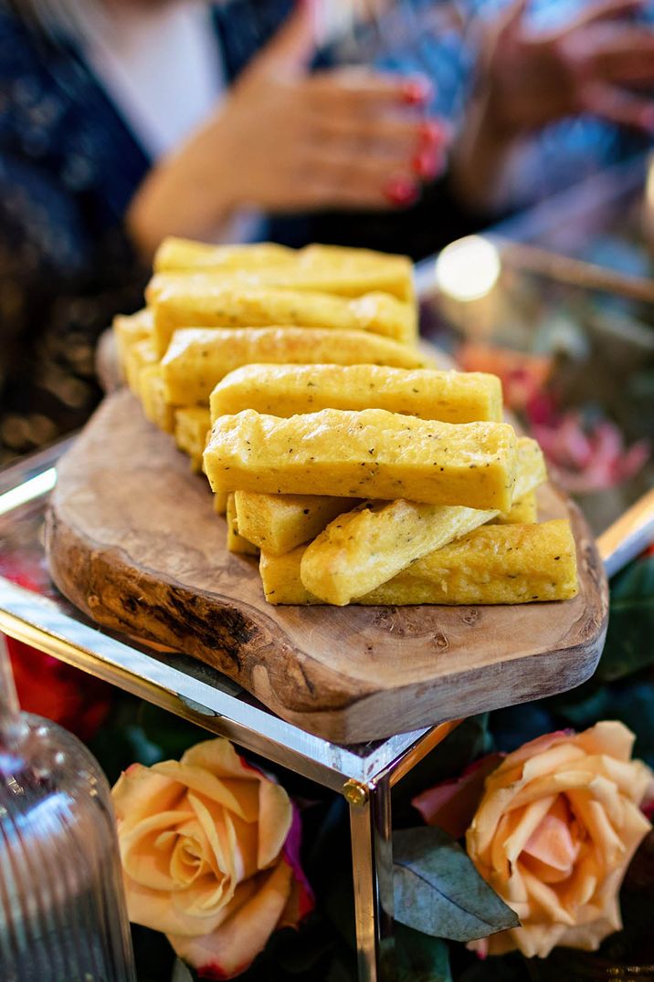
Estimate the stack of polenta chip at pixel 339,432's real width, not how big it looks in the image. 3.6in
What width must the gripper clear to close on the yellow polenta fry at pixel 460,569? 0.7in
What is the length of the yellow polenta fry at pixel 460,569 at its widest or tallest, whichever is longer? 3.7in
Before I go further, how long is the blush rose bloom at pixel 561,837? 3.0in
